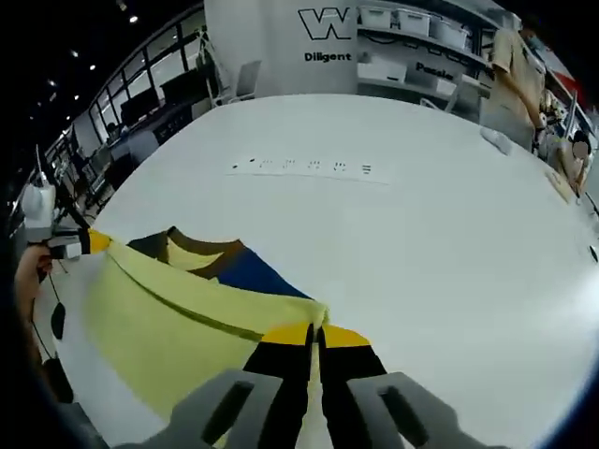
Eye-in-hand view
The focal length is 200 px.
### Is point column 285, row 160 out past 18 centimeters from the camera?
yes

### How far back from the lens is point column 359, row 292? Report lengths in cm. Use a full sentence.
From the lens, point column 359, row 292 is about 17.3 centimeters away.

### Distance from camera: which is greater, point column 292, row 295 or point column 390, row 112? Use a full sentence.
Between point column 292, row 295 and point column 390, row 112, the more distant from the lens is point column 390, row 112.

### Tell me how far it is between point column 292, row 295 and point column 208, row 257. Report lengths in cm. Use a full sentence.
The direct distance between point column 292, row 295 and point column 208, row 257 works out to 10.9 centimeters.

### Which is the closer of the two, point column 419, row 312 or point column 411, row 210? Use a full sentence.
Of point column 419, row 312 and point column 411, row 210, the shallower in depth is point column 419, row 312.

